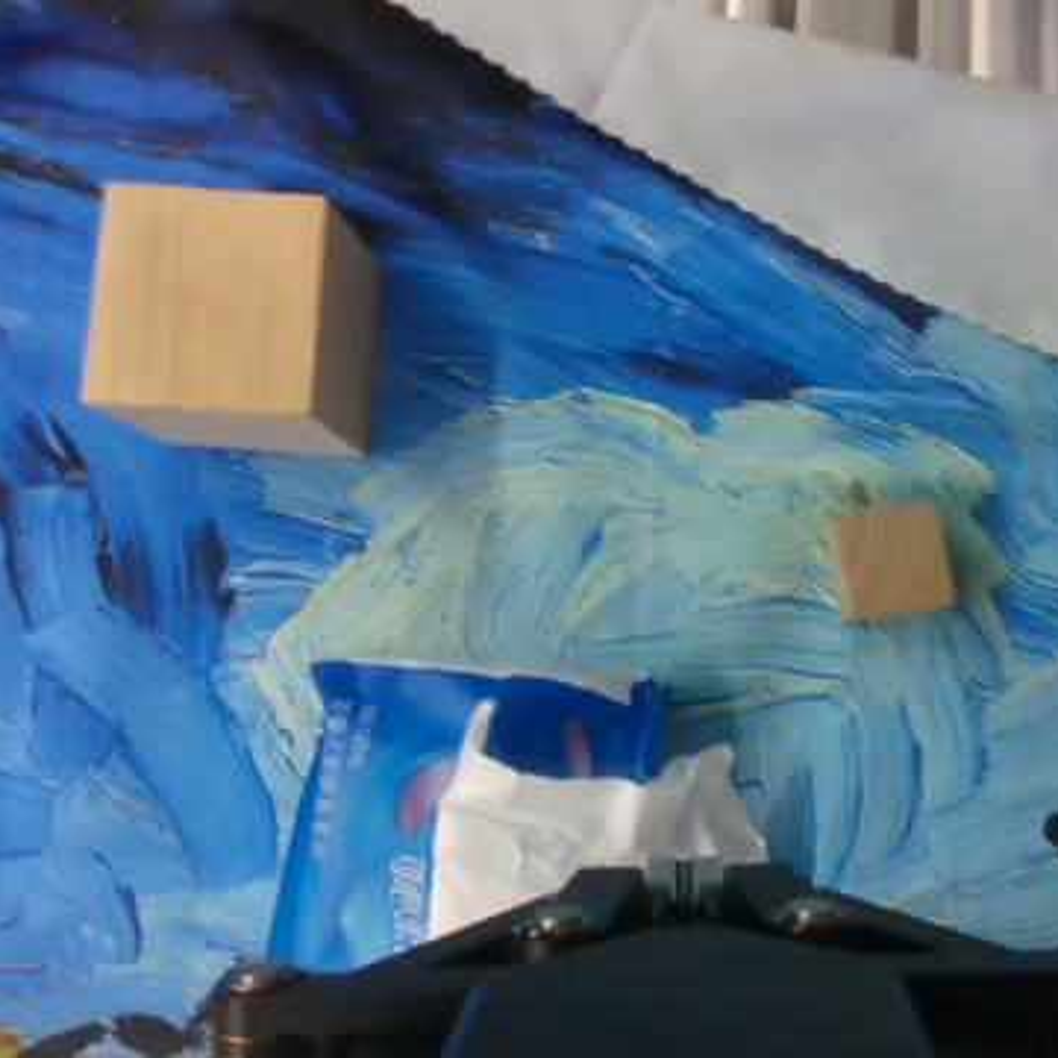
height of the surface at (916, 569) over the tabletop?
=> It's 2.7 cm up.
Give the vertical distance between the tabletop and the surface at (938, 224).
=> Its height is 0.0 cm.
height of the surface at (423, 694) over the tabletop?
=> Its height is 4.2 cm.
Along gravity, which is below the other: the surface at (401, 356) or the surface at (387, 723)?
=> The surface at (401, 356) is lower.
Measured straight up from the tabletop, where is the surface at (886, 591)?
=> Its height is 2.7 cm.
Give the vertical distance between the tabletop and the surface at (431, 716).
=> It's 4.4 cm up.
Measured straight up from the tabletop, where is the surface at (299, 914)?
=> Its height is 4.2 cm.
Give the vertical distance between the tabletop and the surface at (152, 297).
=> It's 5.3 cm up.
